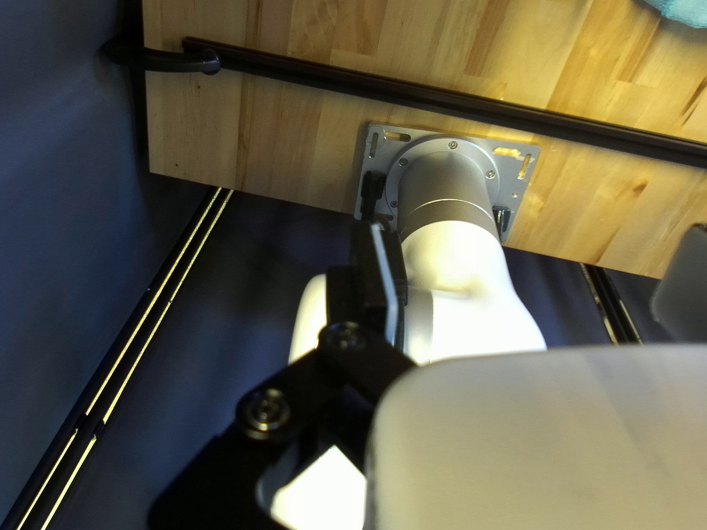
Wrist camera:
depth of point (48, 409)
55.7 cm
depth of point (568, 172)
58.0 cm
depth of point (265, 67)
52.1 cm
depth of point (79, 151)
49.5 cm
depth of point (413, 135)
56.8 cm
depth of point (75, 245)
52.6 cm
